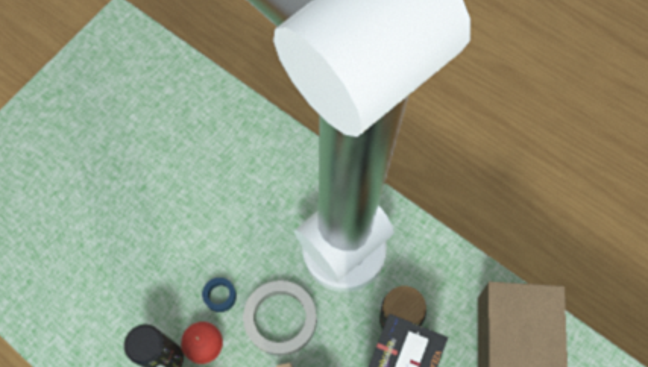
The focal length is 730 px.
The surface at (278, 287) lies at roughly 1065 millimetres from the camera.
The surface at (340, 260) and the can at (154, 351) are 271 millimetres apart.
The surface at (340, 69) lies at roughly 472 millimetres from the camera.
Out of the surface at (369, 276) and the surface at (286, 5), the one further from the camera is the surface at (369, 276).
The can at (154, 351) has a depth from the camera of 926 millimetres.
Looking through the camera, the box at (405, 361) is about 856 millimetres away.
